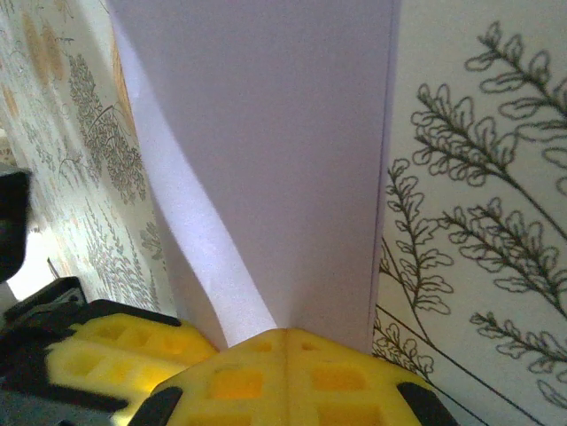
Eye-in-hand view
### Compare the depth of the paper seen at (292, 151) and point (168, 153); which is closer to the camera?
The paper seen at (292, 151).

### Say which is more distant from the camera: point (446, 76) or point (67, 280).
Point (67, 280).

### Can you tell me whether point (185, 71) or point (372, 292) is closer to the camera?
Point (372, 292).

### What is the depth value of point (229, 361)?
Roughly 72 millimetres.

